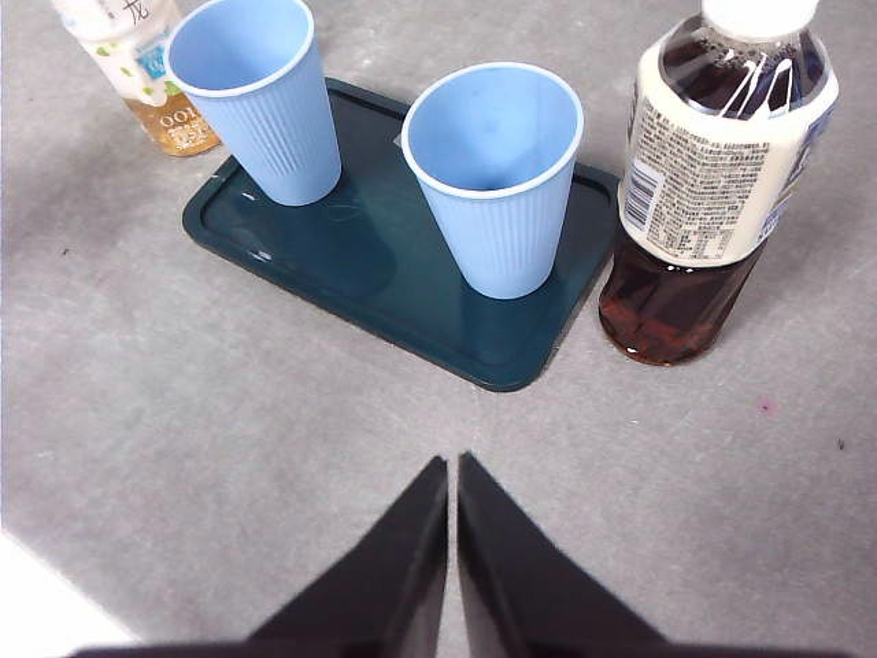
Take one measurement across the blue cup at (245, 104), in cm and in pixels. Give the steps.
True size: about 7.0 cm
Edges: (202, 113), (325, 89)
Apparent size = sqrt((325 - 202)^2 + (113 - 89)^2) = 125 px
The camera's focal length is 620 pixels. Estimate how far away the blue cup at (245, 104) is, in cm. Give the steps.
Depth = focal length * true size / apparent size = 620 * 7.0 / 125 = 34.7 cm
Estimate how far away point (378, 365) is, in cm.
36.0
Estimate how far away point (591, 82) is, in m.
0.443
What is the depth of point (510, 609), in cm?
7.2
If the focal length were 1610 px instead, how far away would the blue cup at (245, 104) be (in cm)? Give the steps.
Depth = focal length * true size / apparent size = 1610 * 7.0 / 125 = 90.2 cm
